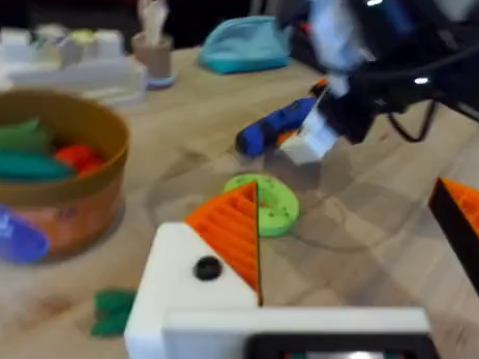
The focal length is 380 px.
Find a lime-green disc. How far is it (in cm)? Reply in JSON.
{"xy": [279, 203], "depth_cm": 42.6}
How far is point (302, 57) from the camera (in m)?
0.88
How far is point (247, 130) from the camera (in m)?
0.51
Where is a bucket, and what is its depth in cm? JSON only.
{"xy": [31, 222], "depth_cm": 27.0}
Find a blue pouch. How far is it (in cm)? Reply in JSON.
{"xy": [244, 47], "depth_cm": 73.1}
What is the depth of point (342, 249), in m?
0.42
